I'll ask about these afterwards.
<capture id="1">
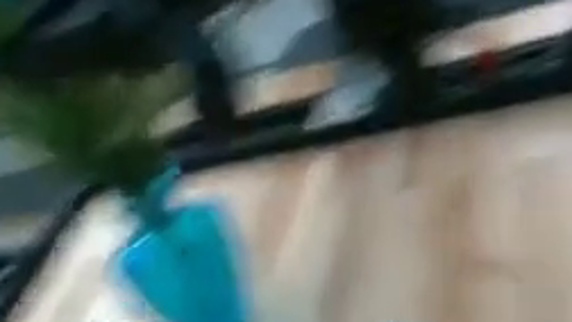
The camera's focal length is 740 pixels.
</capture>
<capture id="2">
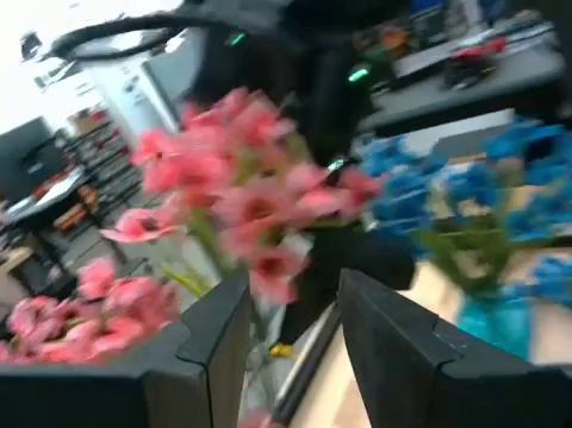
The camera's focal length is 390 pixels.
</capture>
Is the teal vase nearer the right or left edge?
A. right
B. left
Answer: A
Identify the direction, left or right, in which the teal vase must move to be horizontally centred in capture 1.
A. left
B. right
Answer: B
